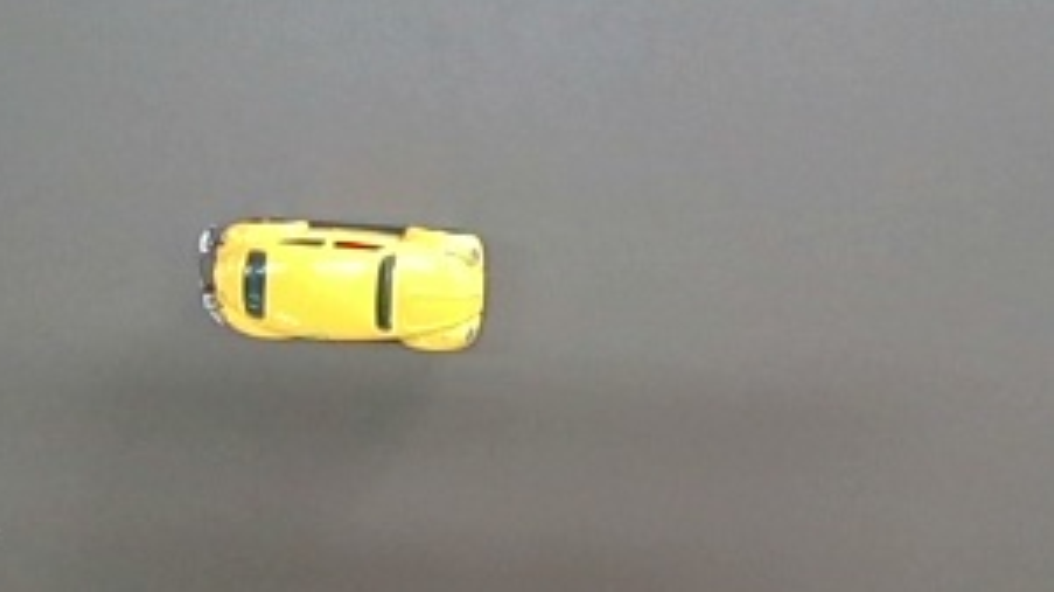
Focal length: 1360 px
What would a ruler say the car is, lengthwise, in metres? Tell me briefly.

0.109 m or so.

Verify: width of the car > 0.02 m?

Yes.

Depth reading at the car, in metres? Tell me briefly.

Roughly 0.518 m from the viewpoint.

